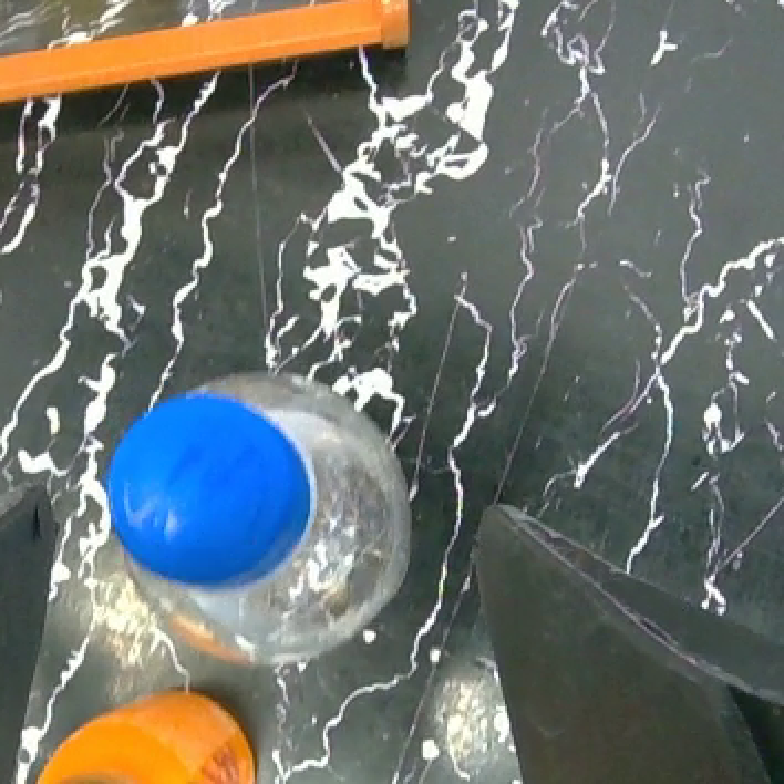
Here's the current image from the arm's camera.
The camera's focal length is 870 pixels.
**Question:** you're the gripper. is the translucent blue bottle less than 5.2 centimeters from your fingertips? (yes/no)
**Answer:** Yes

